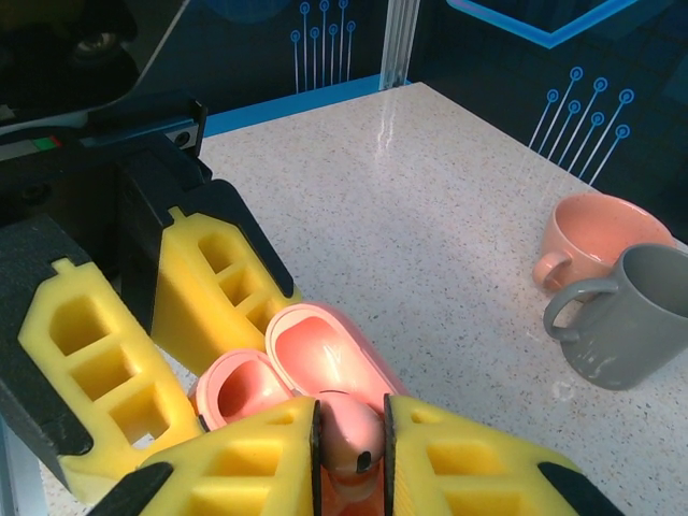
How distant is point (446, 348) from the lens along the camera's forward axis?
40.1 cm

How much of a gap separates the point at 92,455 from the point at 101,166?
6.8cm

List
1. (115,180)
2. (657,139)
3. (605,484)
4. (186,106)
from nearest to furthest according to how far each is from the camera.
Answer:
(115,180) < (186,106) < (605,484) < (657,139)

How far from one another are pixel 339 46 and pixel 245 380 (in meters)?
0.771

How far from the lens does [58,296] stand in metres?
0.085

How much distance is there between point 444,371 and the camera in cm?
38.5

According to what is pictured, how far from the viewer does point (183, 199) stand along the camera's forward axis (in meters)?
0.111

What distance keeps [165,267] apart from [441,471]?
0.084 m

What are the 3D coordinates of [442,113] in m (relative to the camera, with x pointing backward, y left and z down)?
(-0.724, -0.167, -0.257)

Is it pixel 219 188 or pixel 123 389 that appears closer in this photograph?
pixel 123 389

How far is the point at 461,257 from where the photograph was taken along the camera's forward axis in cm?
48.6

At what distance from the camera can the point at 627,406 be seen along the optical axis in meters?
0.372

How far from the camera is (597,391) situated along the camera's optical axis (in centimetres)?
38.0

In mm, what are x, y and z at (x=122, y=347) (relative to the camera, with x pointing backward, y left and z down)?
(-89, 48, 18)

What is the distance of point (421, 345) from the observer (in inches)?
15.85

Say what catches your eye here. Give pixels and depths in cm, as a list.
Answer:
- open case (323, 360): 10.0 cm

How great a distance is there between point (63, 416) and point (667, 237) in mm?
501

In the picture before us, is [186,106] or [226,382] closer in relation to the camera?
[226,382]
